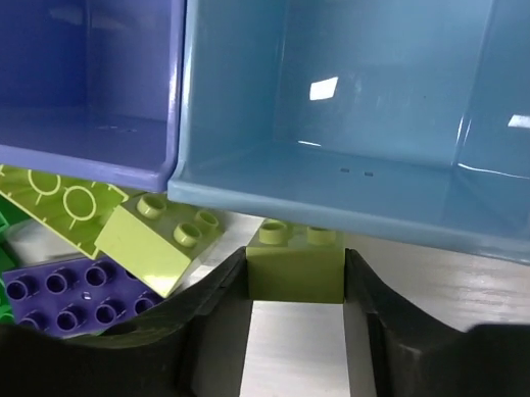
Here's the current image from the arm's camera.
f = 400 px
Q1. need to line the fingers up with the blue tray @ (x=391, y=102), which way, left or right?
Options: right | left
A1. right

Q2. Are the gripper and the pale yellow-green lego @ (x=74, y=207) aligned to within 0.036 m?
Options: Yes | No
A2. No

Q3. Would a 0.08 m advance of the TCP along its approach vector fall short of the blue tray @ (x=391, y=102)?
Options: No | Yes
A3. No

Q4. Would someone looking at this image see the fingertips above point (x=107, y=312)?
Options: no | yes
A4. yes

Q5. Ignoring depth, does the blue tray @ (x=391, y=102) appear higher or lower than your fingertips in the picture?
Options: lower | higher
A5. higher

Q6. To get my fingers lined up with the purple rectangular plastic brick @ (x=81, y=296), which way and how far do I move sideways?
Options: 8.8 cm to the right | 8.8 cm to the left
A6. 8.8 cm to the left

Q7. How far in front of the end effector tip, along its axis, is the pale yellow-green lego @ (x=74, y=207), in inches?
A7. 0.5 in

